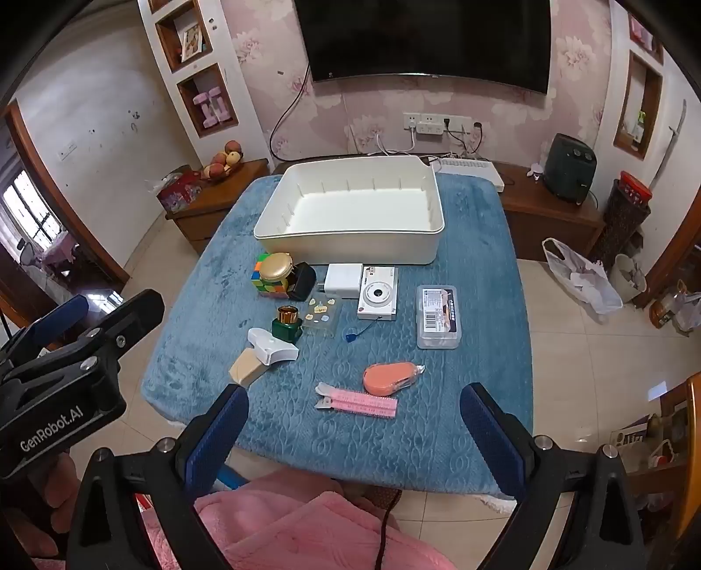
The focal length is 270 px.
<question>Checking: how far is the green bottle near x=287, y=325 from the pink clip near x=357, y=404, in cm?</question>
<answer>That's roughly 15.0 cm.</answer>
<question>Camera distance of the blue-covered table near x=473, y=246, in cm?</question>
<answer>I'd say 45.1 cm.</answer>
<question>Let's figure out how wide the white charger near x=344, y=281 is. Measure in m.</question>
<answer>0.056 m</answer>
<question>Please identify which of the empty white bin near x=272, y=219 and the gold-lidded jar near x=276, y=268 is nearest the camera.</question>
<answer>That would be the gold-lidded jar.</answer>
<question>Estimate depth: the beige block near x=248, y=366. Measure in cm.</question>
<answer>It's about 36.3 cm away.</answer>
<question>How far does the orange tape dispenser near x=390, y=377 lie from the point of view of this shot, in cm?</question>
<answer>32.9 cm from the camera.</answer>
